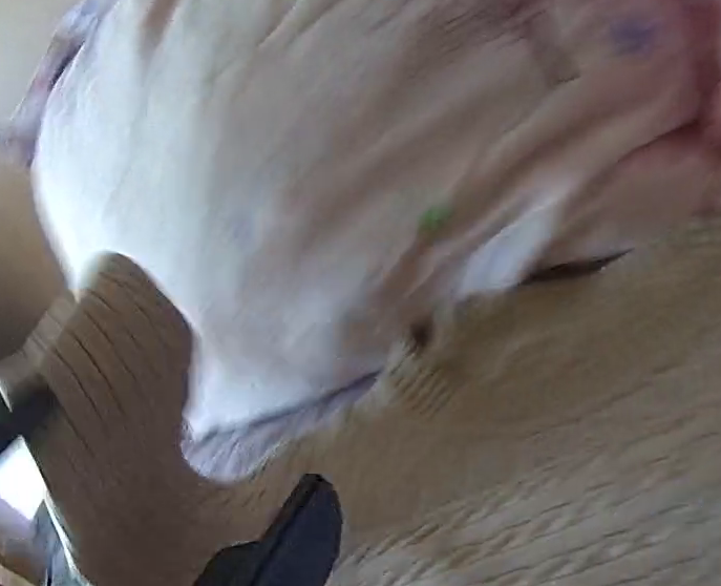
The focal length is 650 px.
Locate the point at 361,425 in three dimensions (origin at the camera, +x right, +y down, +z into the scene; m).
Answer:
(-0.001, 0.079, 0.383)

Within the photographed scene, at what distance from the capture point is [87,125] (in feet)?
1.384

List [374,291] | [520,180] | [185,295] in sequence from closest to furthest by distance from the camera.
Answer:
[520,180], [374,291], [185,295]

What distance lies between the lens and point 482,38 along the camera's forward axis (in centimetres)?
28.0

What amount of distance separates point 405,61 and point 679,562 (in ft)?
0.797

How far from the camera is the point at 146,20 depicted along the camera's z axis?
13.66 inches

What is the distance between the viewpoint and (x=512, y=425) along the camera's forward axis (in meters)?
0.286

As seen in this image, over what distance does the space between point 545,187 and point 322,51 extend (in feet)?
0.418

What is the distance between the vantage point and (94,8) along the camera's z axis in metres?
0.427

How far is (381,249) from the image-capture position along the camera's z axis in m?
0.341

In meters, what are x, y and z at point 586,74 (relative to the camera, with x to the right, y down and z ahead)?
(0.100, -0.104, 0.276)

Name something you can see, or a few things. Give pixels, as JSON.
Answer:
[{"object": "cream cable-knit sweater", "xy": [605, 580]}]

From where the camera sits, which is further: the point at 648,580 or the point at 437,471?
the point at 437,471

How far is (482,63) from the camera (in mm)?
285

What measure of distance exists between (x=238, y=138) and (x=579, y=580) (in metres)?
0.269

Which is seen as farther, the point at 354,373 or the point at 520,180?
the point at 354,373

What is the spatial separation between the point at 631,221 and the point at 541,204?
44 millimetres

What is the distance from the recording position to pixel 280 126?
32.7 centimetres
